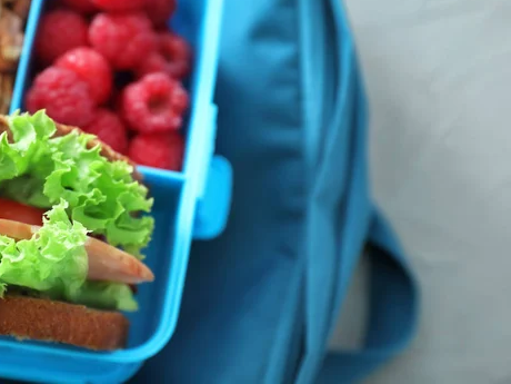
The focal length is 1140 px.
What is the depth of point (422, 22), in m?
0.53
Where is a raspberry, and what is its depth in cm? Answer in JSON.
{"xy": [154, 104], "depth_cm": 43.2}
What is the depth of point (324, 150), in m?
0.44
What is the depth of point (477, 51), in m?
0.53
